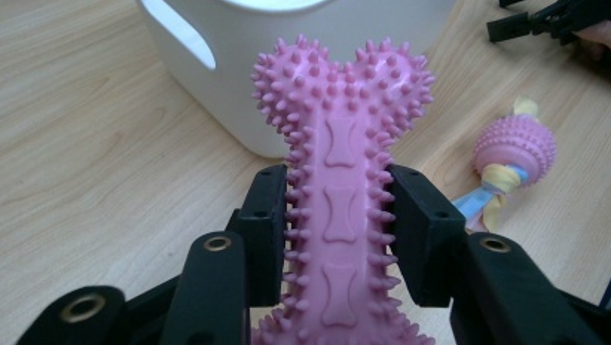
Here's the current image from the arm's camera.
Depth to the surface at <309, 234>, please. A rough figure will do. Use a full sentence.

The camera sees the surface at <309, 234> at a depth of 8 cm.

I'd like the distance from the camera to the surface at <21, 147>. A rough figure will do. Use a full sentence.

The estimated depth of the surface at <21, 147> from the camera is 26 cm.

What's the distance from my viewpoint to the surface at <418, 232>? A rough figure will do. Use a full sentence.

Seen from the camera, the surface at <418, 232> lies at a depth of 8 cm.

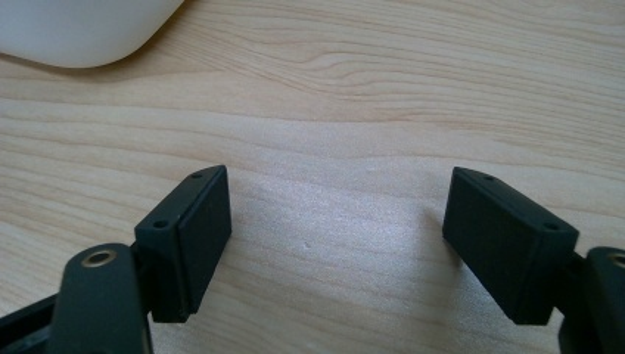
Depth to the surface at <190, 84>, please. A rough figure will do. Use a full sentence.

The camera sees the surface at <190, 84> at a depth of 13 cm.

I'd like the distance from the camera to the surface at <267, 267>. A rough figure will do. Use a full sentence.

The estimated depth of the surface at <267, 267> from the camera is 10 cm.

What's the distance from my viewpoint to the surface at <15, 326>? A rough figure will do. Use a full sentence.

Seen from the camera, the surface at <15, 326> lies at a depth of 5 cm.

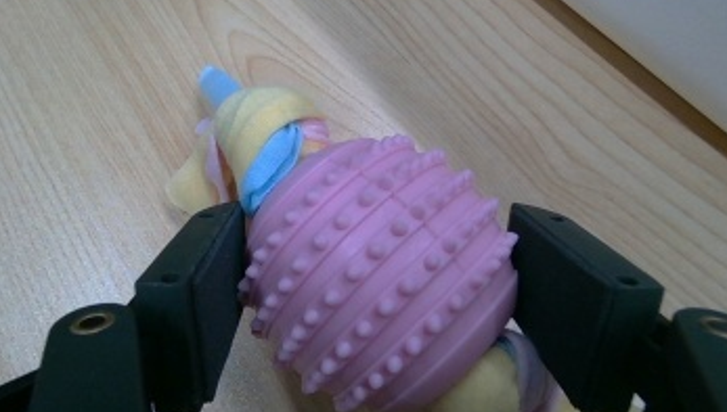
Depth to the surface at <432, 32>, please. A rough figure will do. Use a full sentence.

The camera sees the surface at <432, 32> at a depth of 17 cm.

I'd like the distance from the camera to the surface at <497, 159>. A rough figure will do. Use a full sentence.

The estimated depth of the surface at <497, 159> from the camera is 15 cm.

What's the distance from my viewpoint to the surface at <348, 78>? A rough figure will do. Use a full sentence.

Seen from the camera, the surface at <348, 78> lies at a depth of 16 cm.

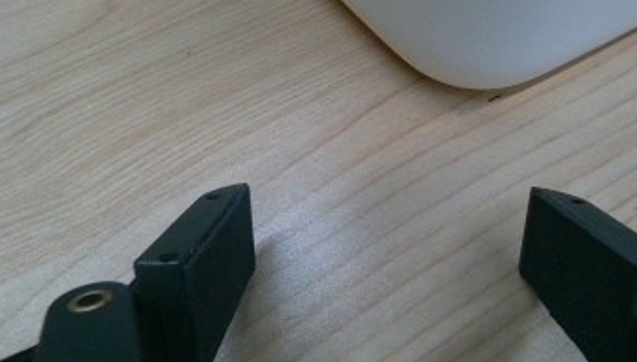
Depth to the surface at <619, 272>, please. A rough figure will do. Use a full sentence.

The camera sees the surface at <619, 272> at a depth of 6 cm.

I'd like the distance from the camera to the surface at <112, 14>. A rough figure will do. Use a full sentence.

The estimated depth of the surface at <112, 14> from the camera is 16 cm.

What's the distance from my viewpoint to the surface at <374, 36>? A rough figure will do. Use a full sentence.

Seen from the camera, the surface at <374, 36> lies at a depth of 15 cm.

